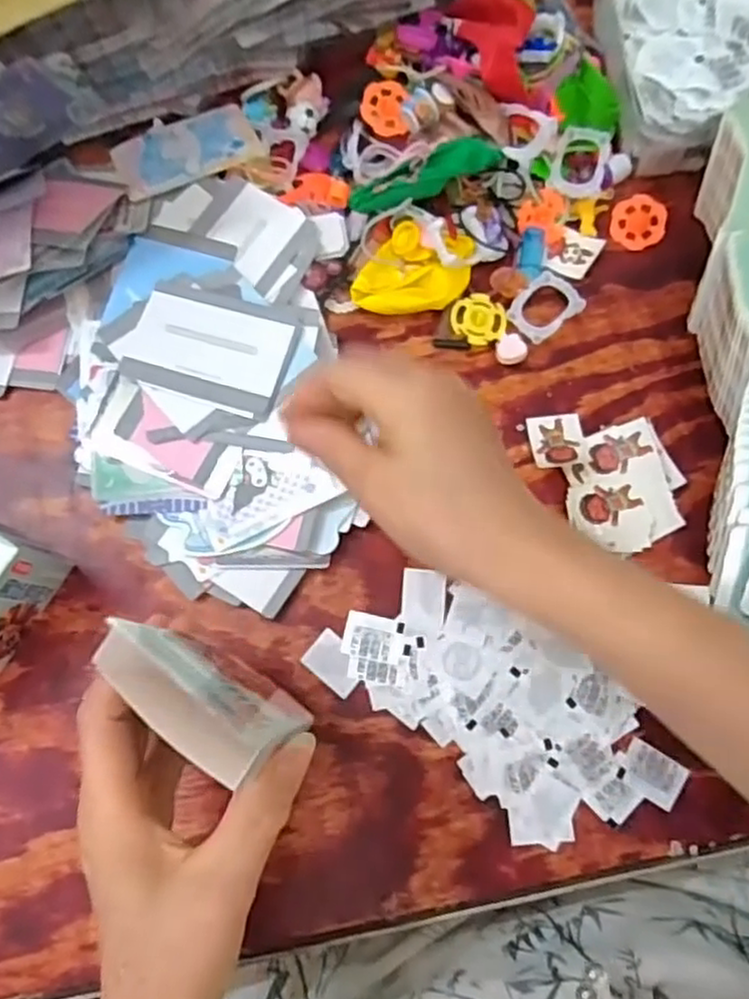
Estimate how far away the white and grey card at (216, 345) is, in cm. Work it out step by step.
Opposite edges: (109, 343), (279, 393)
True span ≈ 10.1 cm
Apparent span = sqrt((279 - 109)^2 + (393 - 343)^2) = 177 px
Focal length ≈ 720 px
Depth = focal length * true span / apparent span = 720 * 10.1 / 177 = 41.1 cm
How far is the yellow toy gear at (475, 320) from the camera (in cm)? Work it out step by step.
Opposite edges: (449, 320), (507, 320)
True span ≈ 3.5 cm
Apparent span = 507 - 449 = 58 px
Depth = focal length * true span / apparent span = 720 * 3.5 / 58 = 43.4 cm
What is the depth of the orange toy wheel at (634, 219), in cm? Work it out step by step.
Opposite edges: (609, 222), (667, 222)
True span ≈ 3.6 cm
Apparent span = 667 - 609 = 58 px
Depth = focal length * true span / apparent span = 720 * 3.6 / 58 = 44.7 cm
